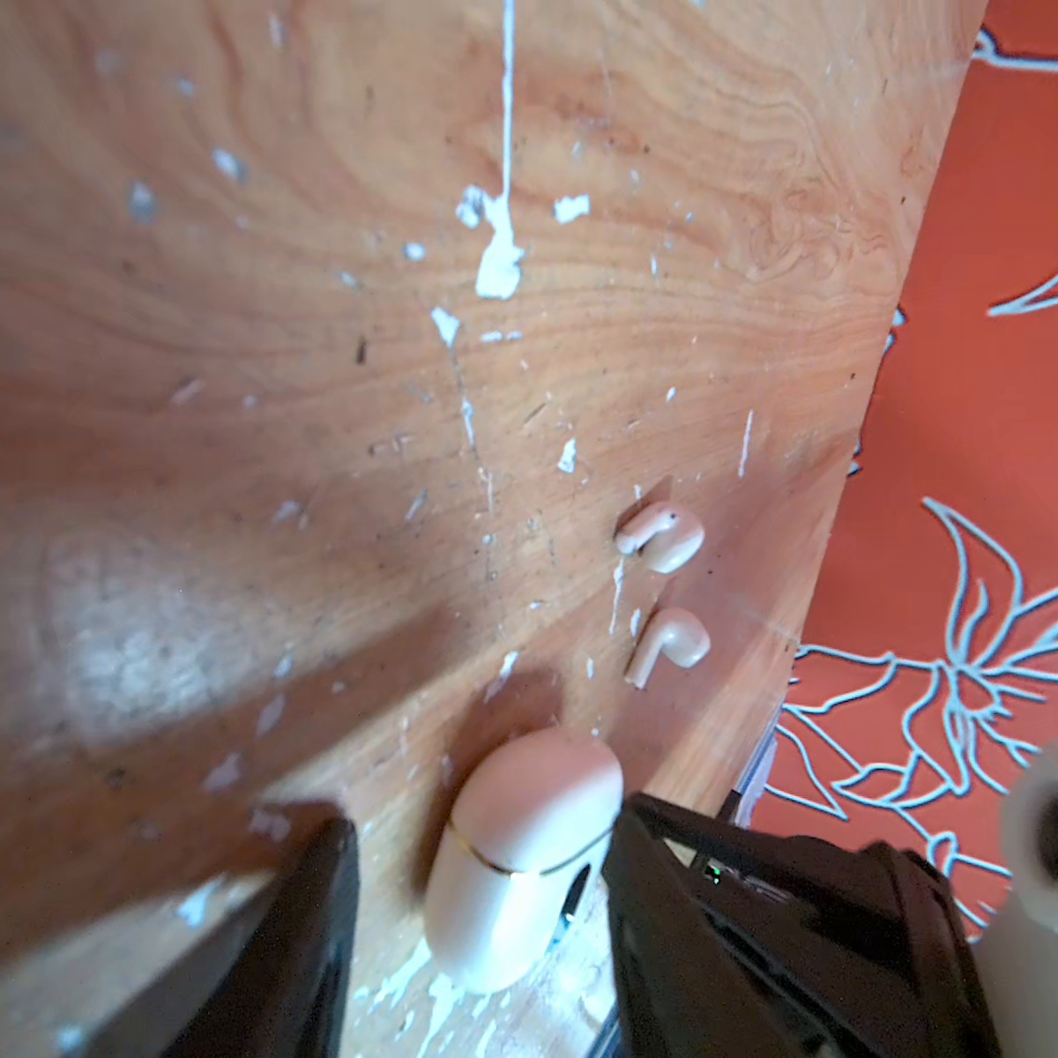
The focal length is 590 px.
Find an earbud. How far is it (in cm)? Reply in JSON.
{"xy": [664, 526], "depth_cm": 15.8}
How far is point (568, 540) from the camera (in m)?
0.13
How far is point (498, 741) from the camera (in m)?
0.13
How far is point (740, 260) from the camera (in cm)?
16.9
